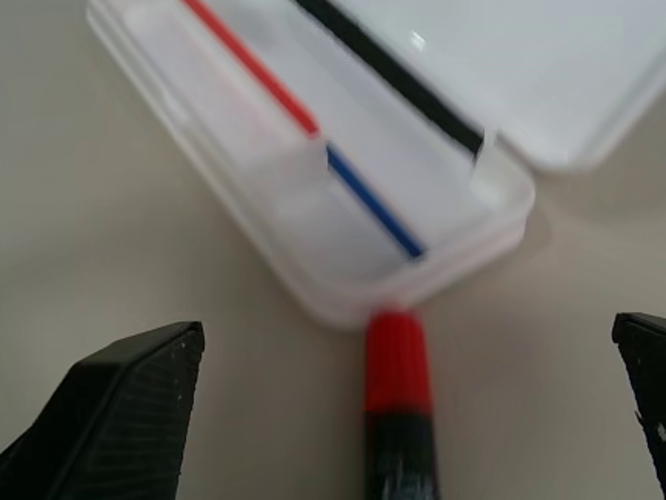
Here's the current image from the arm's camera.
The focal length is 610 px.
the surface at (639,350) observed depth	9 centimetres
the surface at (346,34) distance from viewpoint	25 centimetres
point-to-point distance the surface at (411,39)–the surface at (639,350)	16 centimetres
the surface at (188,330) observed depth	10 centimetres
